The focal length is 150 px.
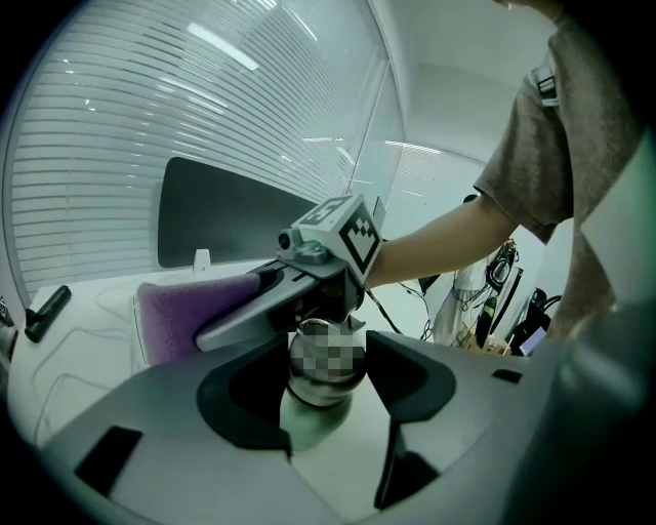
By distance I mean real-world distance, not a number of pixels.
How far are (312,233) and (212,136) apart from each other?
395 mm

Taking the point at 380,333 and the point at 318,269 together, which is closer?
the point at 380,333

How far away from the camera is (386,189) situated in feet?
5.607

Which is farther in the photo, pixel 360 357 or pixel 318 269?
pixel 318 269

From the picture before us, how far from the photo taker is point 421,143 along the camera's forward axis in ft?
5.309

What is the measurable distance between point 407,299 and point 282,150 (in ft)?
2.443

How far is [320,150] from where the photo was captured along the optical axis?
58.7 cm

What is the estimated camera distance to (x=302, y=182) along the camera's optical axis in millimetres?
590

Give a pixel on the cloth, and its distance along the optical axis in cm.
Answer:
(185, 307), 8.0 cm

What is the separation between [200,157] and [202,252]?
0.761ft

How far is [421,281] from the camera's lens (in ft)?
3.112

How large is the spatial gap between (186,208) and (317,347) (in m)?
0.377

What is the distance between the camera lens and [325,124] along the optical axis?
53.6cm

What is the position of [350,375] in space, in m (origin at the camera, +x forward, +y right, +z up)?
(0.074, 0.013, -0.064)

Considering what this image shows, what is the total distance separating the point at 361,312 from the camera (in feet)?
1.361

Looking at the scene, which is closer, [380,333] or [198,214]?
[380,333]

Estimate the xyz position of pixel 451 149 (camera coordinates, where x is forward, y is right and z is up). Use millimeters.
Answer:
(1440, 1640, 1479)

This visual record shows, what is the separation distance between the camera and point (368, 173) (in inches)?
42.78
